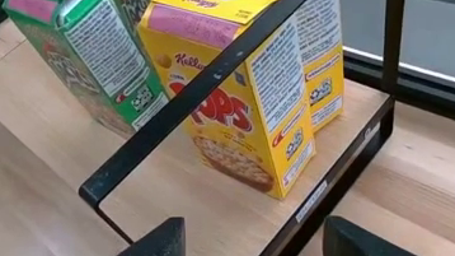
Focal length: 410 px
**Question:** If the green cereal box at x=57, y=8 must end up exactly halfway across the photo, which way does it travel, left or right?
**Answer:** right

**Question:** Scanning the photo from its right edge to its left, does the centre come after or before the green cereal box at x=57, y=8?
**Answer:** before

